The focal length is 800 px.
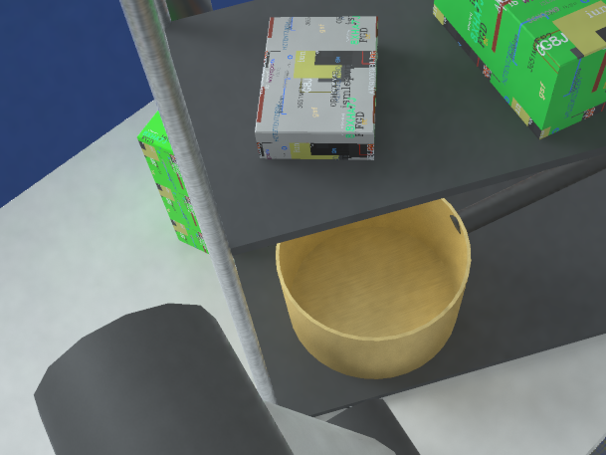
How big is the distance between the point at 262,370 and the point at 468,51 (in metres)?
0.27

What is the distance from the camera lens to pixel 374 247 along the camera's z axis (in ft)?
2.65

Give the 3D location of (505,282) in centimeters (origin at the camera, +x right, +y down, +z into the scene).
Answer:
(19.7, 5.3, 78.1)

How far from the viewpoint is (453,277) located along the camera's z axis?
2.536 feet

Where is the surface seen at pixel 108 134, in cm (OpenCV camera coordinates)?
(-22.6, -10.8, 92.4)

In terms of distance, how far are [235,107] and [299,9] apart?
0.09m

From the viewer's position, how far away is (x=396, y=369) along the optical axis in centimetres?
72.4

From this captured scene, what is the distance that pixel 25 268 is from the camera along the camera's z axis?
0.84m

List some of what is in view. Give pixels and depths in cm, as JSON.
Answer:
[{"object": "pot", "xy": [398, 276], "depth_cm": 78.8}, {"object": "box", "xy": [318, 89], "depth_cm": 47.3}]

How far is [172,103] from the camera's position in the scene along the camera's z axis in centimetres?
33.2

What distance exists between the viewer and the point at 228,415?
279 mm

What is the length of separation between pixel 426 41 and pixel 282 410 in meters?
0.27

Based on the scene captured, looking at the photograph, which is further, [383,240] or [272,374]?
[383,240]

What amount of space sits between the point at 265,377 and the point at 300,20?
269 millimetres

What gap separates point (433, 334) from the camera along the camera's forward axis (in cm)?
68.7

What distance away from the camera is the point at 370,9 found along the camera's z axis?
21.31 inches
